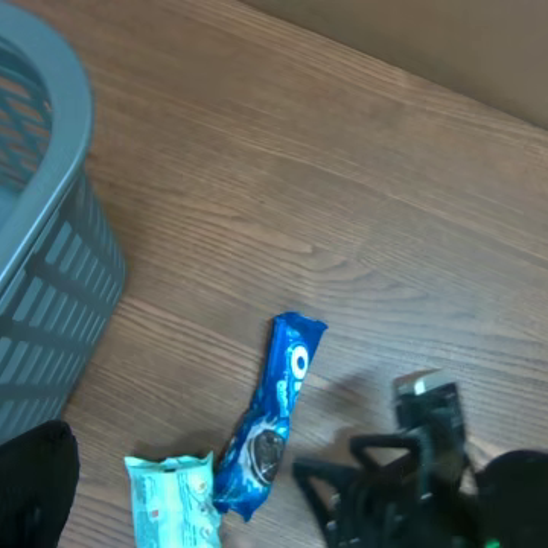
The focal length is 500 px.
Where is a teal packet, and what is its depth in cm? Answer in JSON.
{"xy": [171, 484], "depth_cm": 41.2}
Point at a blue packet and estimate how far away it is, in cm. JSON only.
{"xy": [256, 449], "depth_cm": 43.3}
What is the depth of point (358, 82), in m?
0.586
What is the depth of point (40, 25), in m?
0.242
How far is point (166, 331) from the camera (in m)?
0.477
